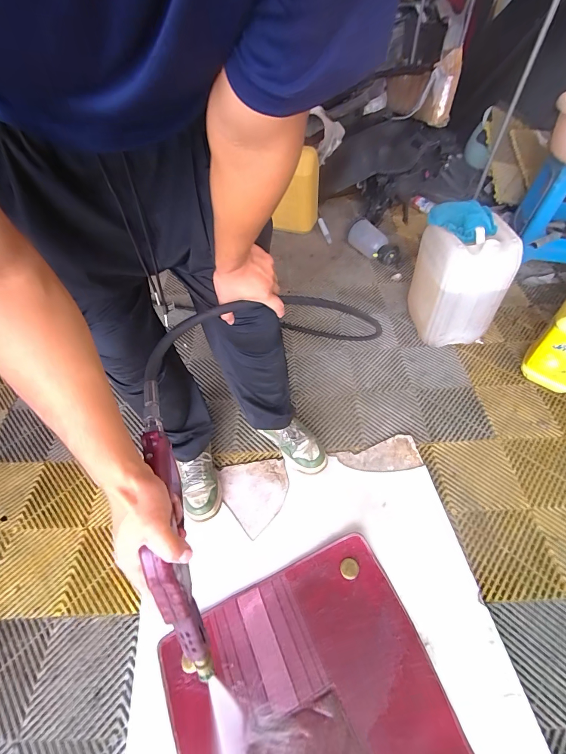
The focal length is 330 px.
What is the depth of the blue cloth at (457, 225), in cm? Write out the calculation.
Endpoints: (437, 204), (493, 235)
Actual size: about 20.1 cm
Size in pixels = sqrt((493 - 437)^2 + (235 - 204)^2) = 64 px
Distance from the camera = focal length * actual size / size in pixels = 330 * 20.1 / 64 = 103.6 cm
